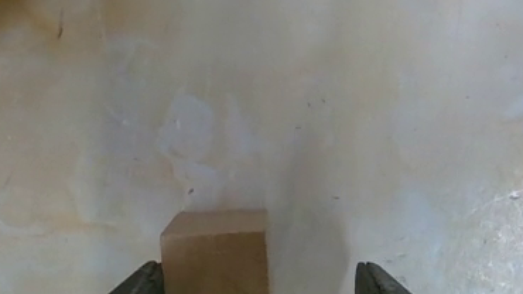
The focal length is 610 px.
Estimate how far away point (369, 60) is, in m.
0.152
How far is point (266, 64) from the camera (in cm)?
15.3
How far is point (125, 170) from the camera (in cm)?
16.0
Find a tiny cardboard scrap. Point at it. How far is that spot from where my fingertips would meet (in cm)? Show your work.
Where the fingertips would meet: at (260, 280), depth ≈ 14.9 cm
Tiny cardboard scrap: at (214, 242), depth ≈ 13.6 cm
Forward = object depth - fingertip depth = 13.6 - 14.9 = -1.3 cm
Right of the fingertips ≈ -1.0 cm
Down from the fingertips ≈ -1.0 cm
Distance = √(forward² + right² + down²) = √((-1.3)² + (-1.0)² + (-1.0)²) = 1.9 cm
